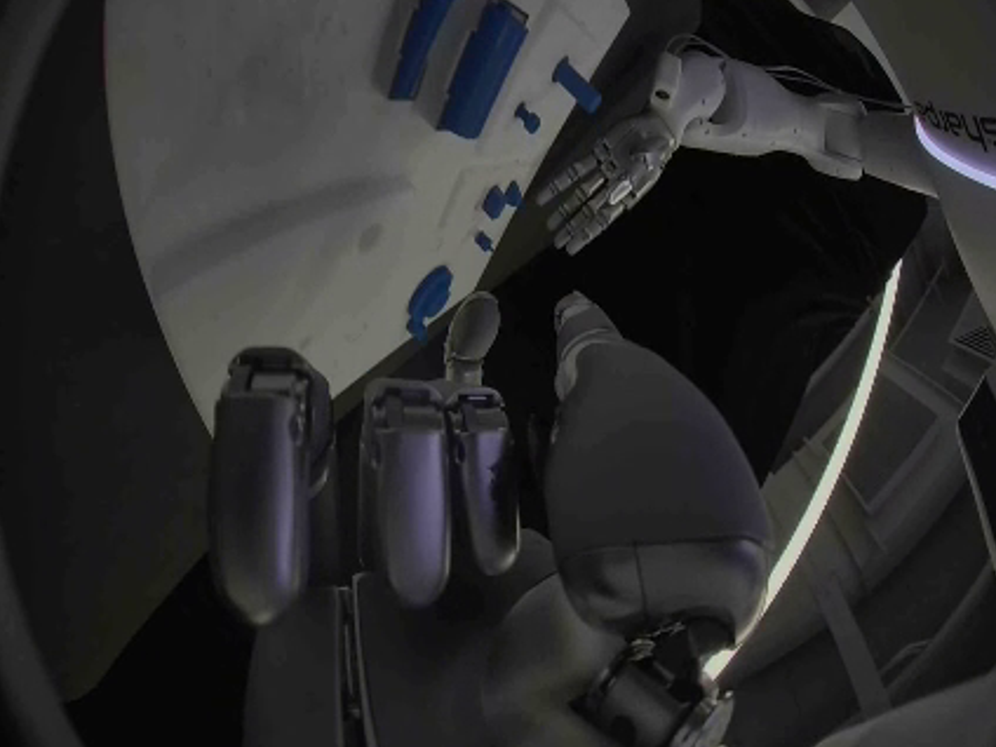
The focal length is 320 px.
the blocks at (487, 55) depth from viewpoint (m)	0.133
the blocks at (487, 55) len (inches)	2.5
